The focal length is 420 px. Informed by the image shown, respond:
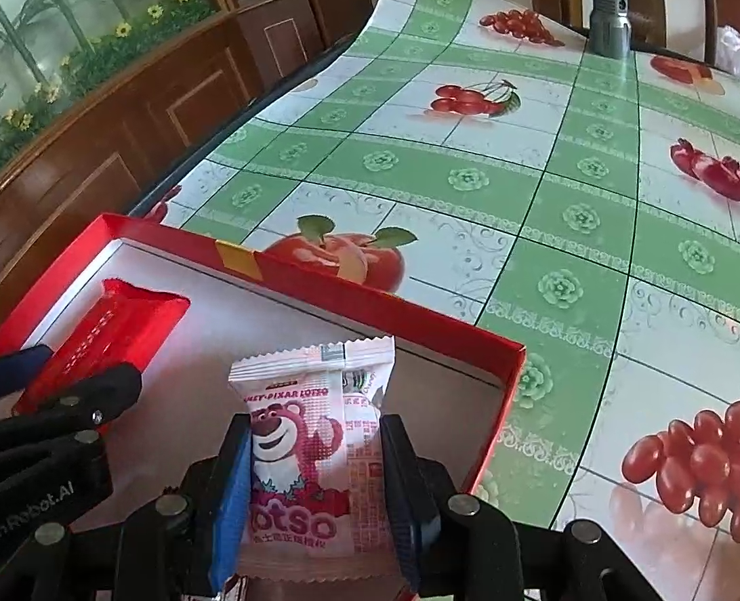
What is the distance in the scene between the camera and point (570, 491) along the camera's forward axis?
11.8 centimetres

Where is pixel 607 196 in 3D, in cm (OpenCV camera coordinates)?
(13.3, -5.8, 20.0)

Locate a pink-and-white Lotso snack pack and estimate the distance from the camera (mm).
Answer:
[314, 442], 104 mm

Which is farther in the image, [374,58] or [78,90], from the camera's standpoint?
[78,90]

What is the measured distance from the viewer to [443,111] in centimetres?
28.0

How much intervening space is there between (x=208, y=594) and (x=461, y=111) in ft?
1.003

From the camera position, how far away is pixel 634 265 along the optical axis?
16.9 cm

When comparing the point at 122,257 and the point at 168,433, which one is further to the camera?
the point at 122,257

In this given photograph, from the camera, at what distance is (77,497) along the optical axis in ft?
0.255

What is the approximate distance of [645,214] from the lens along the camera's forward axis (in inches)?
7.39

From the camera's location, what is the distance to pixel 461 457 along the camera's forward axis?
12.4cm

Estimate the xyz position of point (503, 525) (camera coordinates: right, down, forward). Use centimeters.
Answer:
(2.8, 4.3, 7.1)

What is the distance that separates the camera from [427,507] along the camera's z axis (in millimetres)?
77

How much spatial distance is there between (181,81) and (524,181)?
103.5cm

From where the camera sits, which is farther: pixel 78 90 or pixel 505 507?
pixel 78 90

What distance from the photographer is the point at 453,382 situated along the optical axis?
139mm

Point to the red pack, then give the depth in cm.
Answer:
(125,327), 16.9 cm

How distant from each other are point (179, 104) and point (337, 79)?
809 mm

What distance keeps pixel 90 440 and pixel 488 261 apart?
0.169 metres
